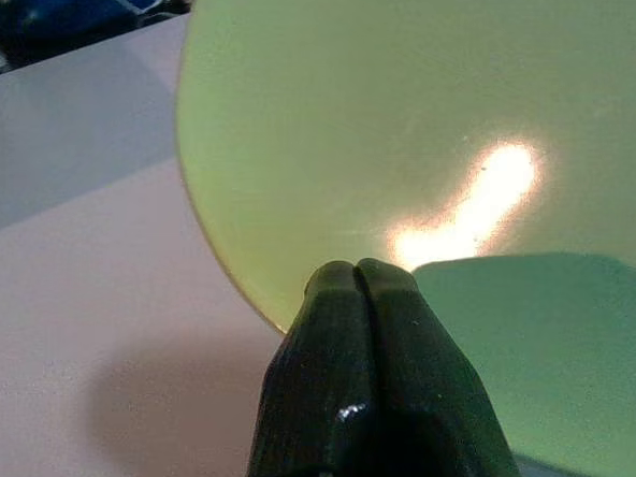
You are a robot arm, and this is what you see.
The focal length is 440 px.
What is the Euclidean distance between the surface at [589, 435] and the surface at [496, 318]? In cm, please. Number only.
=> 3.0
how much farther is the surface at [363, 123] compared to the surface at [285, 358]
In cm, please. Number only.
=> 5.2
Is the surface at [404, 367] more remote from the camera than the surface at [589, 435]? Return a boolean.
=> false
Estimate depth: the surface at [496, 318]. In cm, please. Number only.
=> 10.5
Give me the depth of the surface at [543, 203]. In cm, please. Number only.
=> 10.9
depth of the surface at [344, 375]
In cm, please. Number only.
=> 6.0
